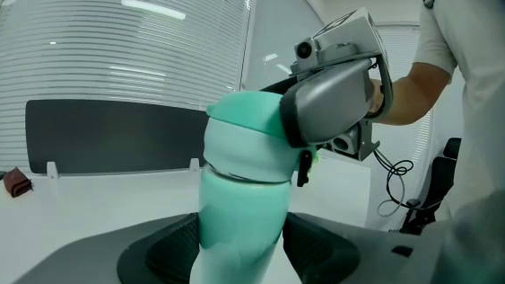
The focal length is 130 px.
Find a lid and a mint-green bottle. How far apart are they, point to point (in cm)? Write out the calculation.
Lid: pixel (248, 110), depth: about 6.3 cm
Mint-green bottle: pixel (253, 163), depth: about 6.4 cm
Gap across the image: about 2.5 cm
Depth gap = 6.4 - 6.3 = 0.1 cm
Straight-line distance = sqrt(gap across the image^2 + depth gap^2) = sqrt(2.5^2 + 0.1^2) = 2.5 cm
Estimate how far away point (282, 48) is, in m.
0.800
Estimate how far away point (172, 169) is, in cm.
51.5
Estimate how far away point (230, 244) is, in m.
0.070
